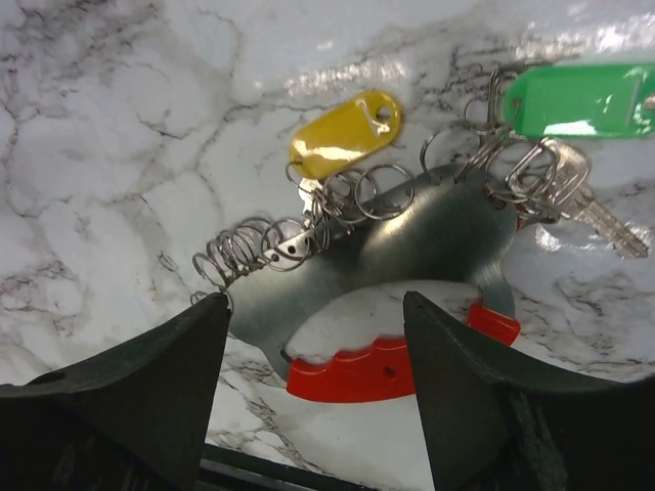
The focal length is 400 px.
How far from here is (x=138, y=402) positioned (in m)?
0.079

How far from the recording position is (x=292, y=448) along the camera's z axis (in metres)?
0.229

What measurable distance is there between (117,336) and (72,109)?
0.136 m

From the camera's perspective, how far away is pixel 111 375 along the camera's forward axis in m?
0.076

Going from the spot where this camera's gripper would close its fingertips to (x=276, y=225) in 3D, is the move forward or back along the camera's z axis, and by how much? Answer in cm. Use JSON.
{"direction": "forward", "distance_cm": 3.7}

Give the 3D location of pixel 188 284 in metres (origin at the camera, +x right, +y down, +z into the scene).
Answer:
(-0.077, 0.020, 0.217)

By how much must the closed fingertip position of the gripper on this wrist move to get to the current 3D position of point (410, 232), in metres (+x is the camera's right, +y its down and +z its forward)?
(0.038, -0.026, 0.013)

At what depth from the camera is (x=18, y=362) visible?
307 millimetres

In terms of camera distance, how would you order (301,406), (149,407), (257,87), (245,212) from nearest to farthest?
(149,407) → (257,87) → (245,212) → (301,406)

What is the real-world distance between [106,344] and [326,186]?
192 millimetres

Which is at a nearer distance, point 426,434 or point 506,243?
point 426,434

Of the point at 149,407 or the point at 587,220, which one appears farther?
the point at 587,220

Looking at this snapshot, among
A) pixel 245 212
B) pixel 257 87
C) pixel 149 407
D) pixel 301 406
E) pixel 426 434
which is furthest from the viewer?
pixel 301 406

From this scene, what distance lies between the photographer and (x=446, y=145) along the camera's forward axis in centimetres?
15.0

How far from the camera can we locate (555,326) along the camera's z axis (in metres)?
0.156

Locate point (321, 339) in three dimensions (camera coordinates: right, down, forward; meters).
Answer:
(-0.004, 0.045, 0.197)

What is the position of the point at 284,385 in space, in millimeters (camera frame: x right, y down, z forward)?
(-25, 74, 216)

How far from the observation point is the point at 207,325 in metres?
0.122

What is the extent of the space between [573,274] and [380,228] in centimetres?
7.4

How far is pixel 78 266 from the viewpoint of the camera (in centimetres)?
24.6

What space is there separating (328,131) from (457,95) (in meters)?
0.050

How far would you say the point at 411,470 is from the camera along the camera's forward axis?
0.665 feet

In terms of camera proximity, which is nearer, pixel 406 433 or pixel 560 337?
pixel 560 337

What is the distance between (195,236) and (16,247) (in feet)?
0.490

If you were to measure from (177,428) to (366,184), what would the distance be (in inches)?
4.34

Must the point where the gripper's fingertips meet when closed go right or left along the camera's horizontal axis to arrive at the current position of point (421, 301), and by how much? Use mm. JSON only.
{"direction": "right", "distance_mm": 36}

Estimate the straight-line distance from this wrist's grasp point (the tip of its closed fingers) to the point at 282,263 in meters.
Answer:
0.047
